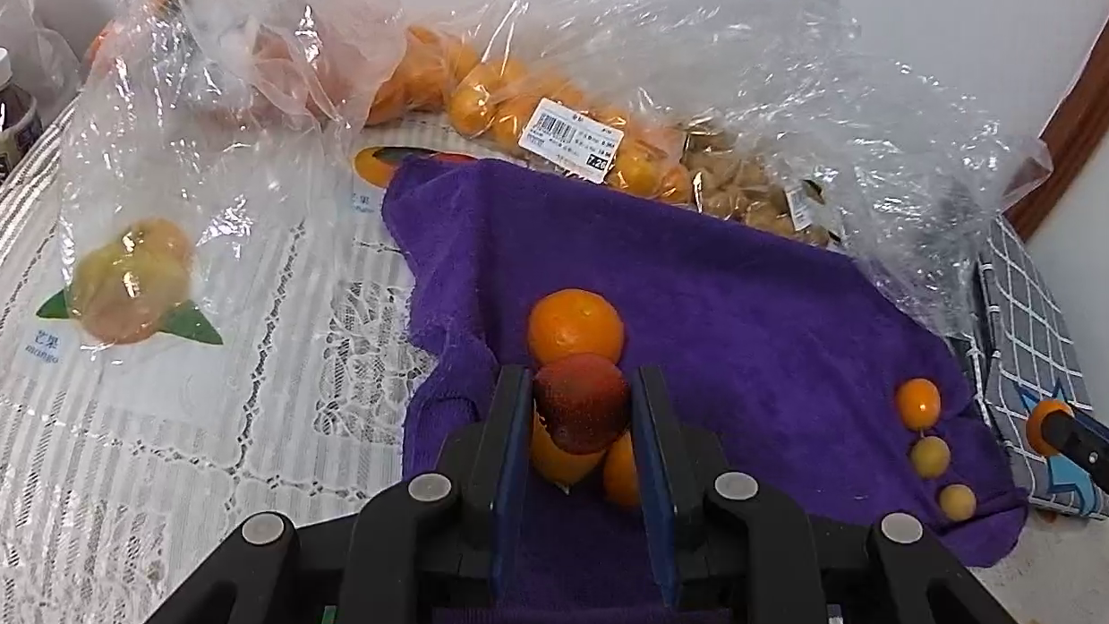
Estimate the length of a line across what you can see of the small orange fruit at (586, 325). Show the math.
Real size ≈ 3.9 cm
Endpoints: (528, 326), (622, 325)
Apparent size = √((622 − 528)² + (326 − 325)²) = 94 px
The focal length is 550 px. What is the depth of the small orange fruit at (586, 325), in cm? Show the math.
Depth = focal length × real size ÷ apparent size = 550 × 3.9 ÷ 94 = 22.8 cm
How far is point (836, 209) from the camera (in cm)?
36.0
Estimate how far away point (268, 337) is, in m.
0.191
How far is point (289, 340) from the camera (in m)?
0.194
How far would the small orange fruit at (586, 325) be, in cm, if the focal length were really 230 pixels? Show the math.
Depth = focal length × real size ÷ apparent size = 230 × 3.9 ÷ 94 = 9.5 cm
